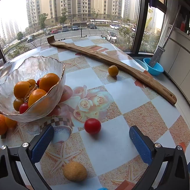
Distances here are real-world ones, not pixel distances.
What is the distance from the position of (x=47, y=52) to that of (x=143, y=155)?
1.176 feet

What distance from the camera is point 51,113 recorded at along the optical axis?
4.88 inches

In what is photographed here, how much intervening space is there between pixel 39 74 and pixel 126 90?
0.180 meters

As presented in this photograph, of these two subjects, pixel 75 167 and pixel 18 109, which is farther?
pixel 18 109

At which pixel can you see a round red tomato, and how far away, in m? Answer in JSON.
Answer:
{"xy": [92, 125], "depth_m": 0.099}

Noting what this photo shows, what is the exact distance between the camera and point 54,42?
29.0 centimetres

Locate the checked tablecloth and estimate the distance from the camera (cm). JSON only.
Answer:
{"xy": [119, 93], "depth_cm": 15.3}

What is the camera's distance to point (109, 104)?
0.454ft

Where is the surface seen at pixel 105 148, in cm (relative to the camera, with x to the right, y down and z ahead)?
(1.3, 6.5, 9.7)

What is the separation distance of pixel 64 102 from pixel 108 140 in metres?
0.087

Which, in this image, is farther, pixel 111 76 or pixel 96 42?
pixel 96 42

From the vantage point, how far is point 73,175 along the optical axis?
5.9cm

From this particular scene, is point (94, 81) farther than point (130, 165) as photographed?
Yes

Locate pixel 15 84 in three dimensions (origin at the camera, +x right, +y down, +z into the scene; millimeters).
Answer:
(-156, -24, 125)

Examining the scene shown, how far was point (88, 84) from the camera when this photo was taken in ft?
0.538

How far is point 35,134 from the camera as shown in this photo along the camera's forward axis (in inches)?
3.92

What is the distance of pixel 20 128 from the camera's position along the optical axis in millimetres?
101

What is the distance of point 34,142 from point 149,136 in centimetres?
14.4

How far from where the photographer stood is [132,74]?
17.8cm
